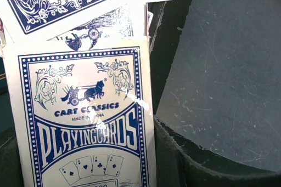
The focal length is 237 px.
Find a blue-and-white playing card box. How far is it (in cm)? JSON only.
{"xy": [84, 126], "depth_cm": 10.6}
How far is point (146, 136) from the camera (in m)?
0.114
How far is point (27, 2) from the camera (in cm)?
9.6
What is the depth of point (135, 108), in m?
0.112
